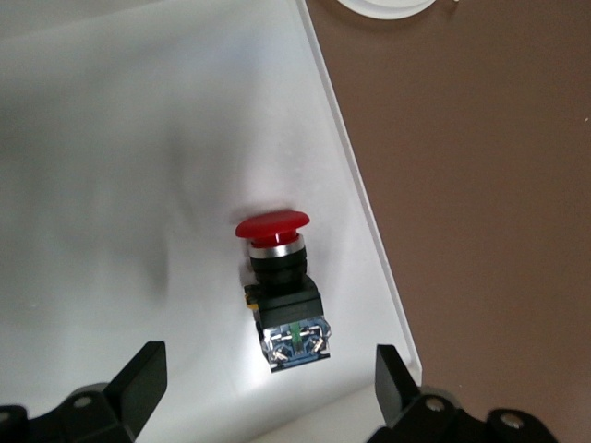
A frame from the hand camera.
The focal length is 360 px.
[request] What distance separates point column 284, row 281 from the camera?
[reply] Close to 18.5 centimetres.
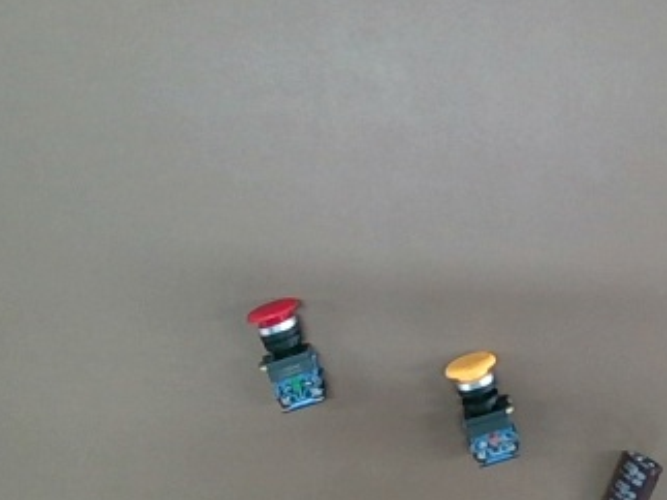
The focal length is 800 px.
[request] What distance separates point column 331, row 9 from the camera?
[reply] Close to 58.5 centimetres.
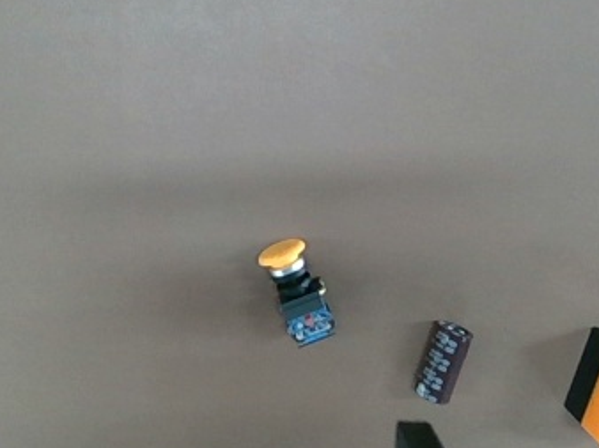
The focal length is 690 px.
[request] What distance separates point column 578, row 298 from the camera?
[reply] Close to 58.8 centimetres.
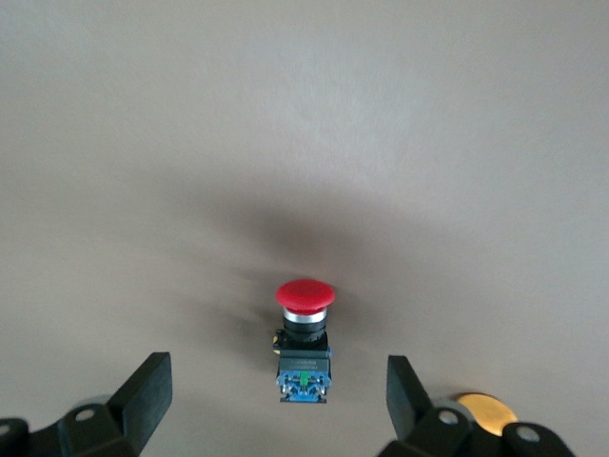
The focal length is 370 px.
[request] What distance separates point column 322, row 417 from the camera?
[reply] Close to 27.8 centimetres.
